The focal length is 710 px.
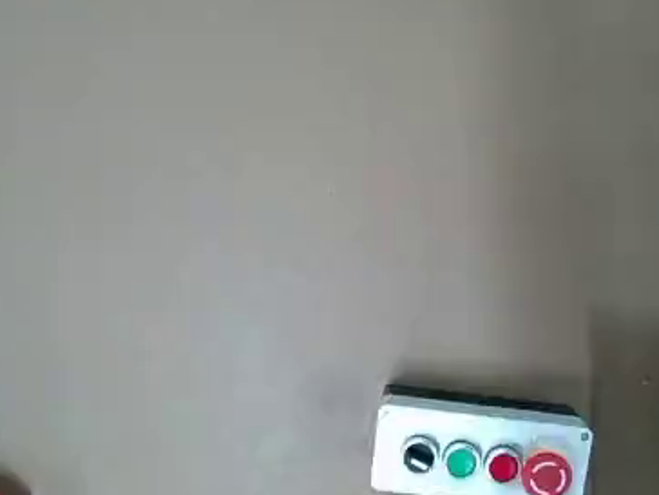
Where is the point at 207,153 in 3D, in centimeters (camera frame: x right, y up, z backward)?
(-9.9, 7.7, -61.5)

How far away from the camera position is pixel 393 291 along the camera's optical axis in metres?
0.601

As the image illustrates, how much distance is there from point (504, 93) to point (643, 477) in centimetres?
35.7

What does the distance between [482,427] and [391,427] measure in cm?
7.1

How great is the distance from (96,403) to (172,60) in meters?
0.301

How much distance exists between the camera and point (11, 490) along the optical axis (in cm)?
65.4

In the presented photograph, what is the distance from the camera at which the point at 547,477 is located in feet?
1.661

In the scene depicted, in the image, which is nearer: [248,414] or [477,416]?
[477,416]

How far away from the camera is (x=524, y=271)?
58.6 centimetres

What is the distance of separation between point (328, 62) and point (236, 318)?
0.227m

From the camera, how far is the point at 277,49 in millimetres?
603

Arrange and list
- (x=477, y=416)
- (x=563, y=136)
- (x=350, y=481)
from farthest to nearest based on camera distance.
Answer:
(x=350, y=481) > (x=563, y=136) > (x=477, y=416)

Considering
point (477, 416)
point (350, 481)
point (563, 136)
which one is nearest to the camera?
point (477, 416)

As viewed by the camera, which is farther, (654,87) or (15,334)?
(15,334)

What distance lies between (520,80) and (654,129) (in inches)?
4.70

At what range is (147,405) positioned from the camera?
0.633m

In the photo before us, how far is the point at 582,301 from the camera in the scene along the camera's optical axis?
1.904ft

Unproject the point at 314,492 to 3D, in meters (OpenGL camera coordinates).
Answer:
(-0.014, -0.219, -0.619)

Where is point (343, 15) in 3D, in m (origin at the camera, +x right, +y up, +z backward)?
(0.013, 0.187, -0.595)

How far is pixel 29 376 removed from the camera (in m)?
0.645

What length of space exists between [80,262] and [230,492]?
0.239 m

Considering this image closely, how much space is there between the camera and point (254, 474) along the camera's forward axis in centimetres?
62.5
